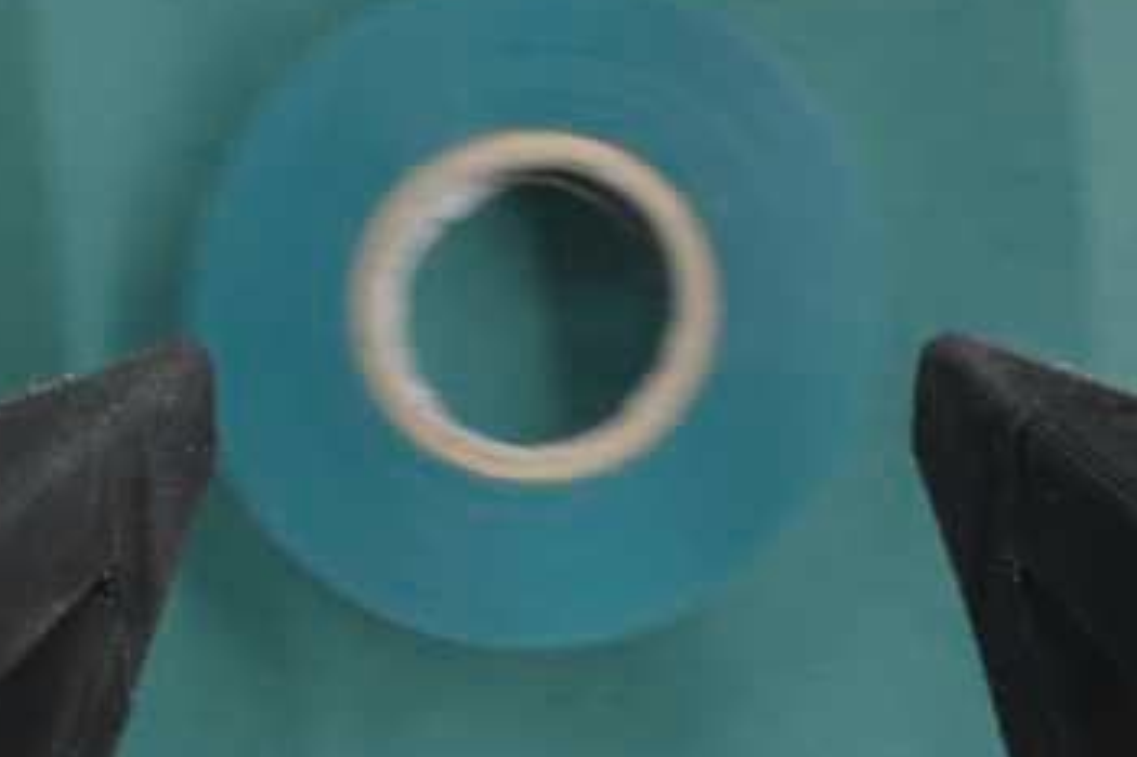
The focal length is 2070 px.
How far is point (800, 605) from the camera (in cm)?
23.1
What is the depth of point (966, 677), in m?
0.230
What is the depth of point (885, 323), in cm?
23.2
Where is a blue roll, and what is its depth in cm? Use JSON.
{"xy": [514, 547], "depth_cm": 21.5}
